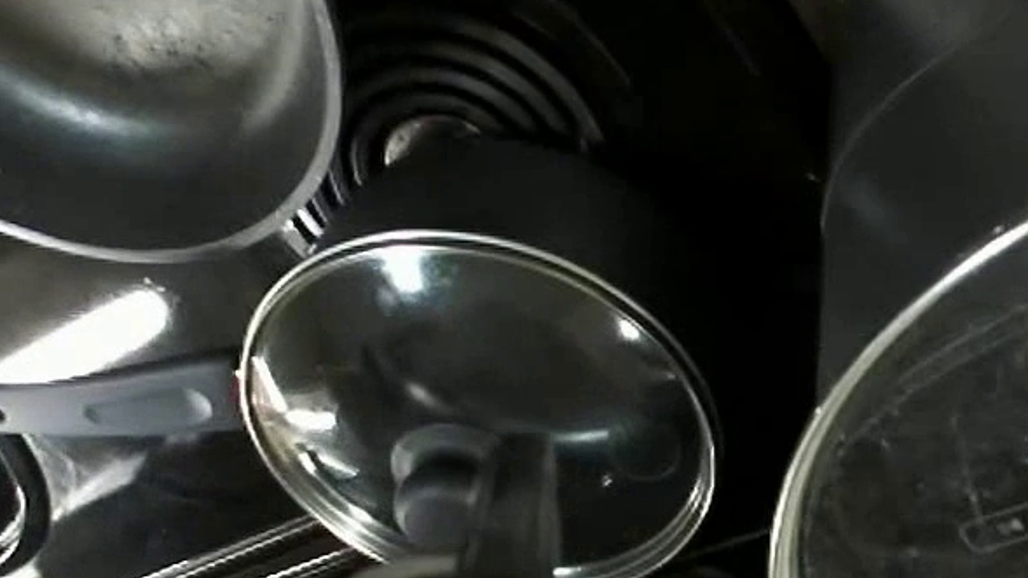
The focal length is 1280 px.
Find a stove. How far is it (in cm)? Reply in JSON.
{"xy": [564, 14], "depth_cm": 48.1}
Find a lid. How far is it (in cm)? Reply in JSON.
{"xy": [440, 341], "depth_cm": 46.1}
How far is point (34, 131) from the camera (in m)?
0.520
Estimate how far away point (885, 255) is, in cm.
30.2
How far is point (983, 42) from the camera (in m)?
0.345
